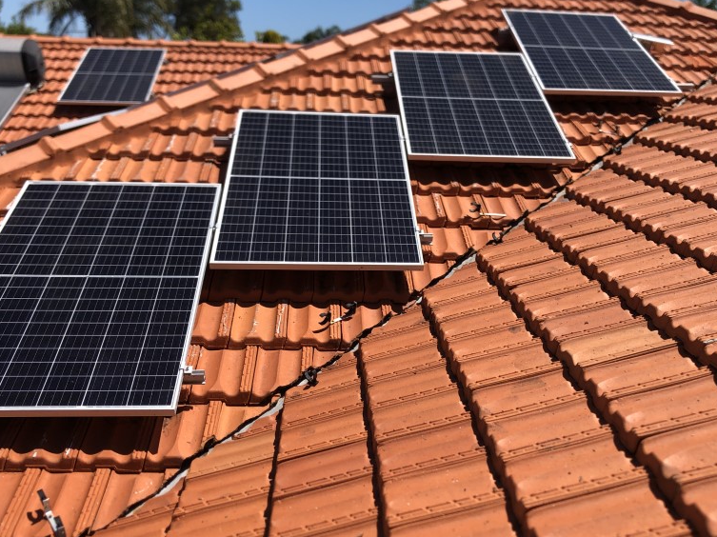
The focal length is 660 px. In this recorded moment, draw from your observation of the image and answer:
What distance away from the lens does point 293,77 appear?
8.45 meters

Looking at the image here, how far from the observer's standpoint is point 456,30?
32.6 feet

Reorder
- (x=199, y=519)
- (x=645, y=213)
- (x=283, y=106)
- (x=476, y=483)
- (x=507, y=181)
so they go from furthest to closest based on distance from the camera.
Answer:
(x=283, y=106) → (x=507, y=181) → (x=645, y=213) → (x=199, y=519) → (x=476, y=483)

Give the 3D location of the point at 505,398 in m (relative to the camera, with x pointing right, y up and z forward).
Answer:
(0.84, -0.74, 3.73)

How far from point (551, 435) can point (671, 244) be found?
7.10ft

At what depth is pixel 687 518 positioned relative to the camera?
252 centimetres

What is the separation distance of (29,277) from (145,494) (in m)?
1.96

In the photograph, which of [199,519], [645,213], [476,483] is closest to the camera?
[476,483]

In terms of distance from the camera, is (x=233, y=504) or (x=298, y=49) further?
(x=298, y=49)

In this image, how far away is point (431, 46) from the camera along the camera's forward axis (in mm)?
9475

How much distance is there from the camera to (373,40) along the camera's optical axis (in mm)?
9283

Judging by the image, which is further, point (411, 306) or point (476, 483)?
point (411, 306)

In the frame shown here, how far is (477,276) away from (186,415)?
253cm

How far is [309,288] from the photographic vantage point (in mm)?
5518

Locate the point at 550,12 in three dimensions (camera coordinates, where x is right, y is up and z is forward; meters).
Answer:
(2.91, 3.85, 9.99)

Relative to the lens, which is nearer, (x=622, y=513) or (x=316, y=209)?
(x=622, y=513)

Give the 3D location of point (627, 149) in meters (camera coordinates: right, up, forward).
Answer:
(2.88, 1.27, 6.99)

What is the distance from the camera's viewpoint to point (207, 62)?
13.4m

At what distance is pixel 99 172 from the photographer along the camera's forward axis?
22.2 feet

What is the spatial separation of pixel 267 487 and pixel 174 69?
1113 cm

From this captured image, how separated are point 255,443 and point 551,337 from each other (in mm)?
2037

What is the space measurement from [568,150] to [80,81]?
9.15 metres

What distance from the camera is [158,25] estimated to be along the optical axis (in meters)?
42.8
